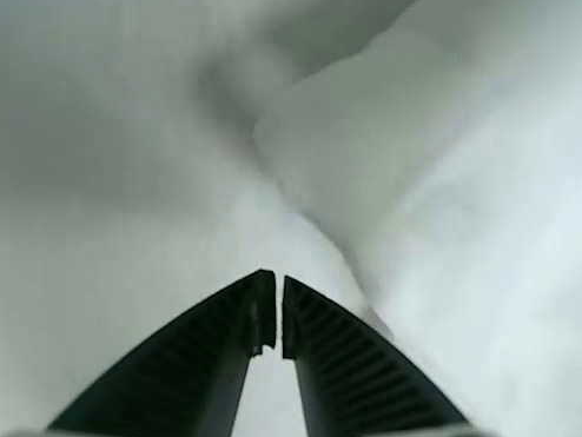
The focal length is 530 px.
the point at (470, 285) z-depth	14.7 cm.
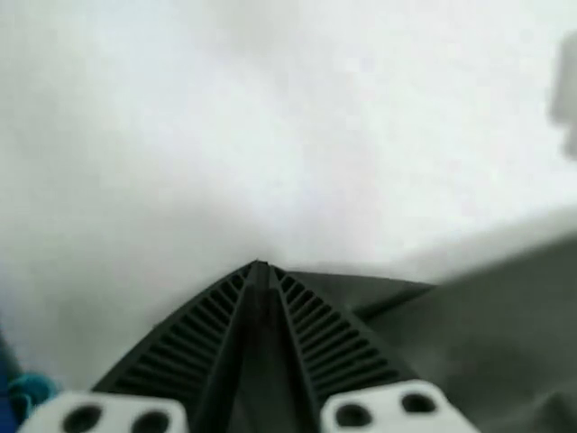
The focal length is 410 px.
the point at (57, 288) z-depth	12.6 cm.
